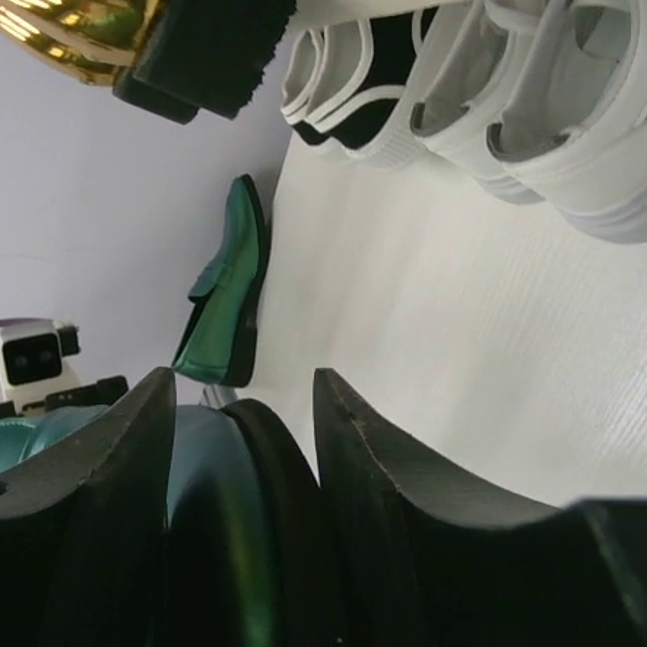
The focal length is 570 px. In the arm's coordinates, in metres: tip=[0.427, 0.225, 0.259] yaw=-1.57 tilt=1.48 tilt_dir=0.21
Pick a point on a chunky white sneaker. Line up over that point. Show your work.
Chunky white sneaker: at (612, 129)
Spot straight below the gripper: right of the image
Offset right in the image ≈ 0.037 m, after correcting for the viewing angle (in raw pixels, the point is left of the landing spot)
Offset up in the image ≈ 0.109 m
Image right, in the arm's axes = (cos(yaw), sin(yaw)) = (cos(-1.57), sin(-1.57)) = (0.001, -1.000)
Image up, in the arm's axes = (-sin(yaw), cos(yaw)) = (1.000, 0.001)
Move = offset right × image right + offset up × image up = 0.037 × (0.001, -1.000) + 0.109 × (1.000, 0.001) = (0.109, -0.037) m
Target = tip + move = (0.427, 0.225) + (0.109, -0.037) = (0.536, 0.188) m
Length of the move = √(0.109² + (-0.037)²) = 0.115 m
Already lined up (within 0.02 m)? 0.115 ≥ 0.02, so no
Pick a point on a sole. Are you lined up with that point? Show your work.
Sole: at (209, 48)
Spot straight below the gripper: right of the image
Offset right in the image ≈ 0.026 m, after correcting for the viewing angle (in raw pixels, the point is left of the landing spot)
Offset up in the image ≈ 0.084 m
Image right, in the arm's axes = (cos(yaw), sin(yaw)) = (cos(-1.57), sin(-1.57)) = (0.001, -1.000)
Image up, in the arm's axes = (-sin(yaw), cos(yaw)) = (1.000, 0.001)
Move = offset right × image right + offset up × image up = 0.026 × (0.001, -1.000) + 0.084 × (1.000, 0.001) = (0.084, -0.026) m
Target = tip + move = (0.427, 0.225) + (0.084, -0.026) = (0.511, 0.199) m
Length of the move = √(0.084² + (-0.026)²) = 0.088 m
Lined up (within 0.02 m)? 0.088 ≥ 0.02, so no
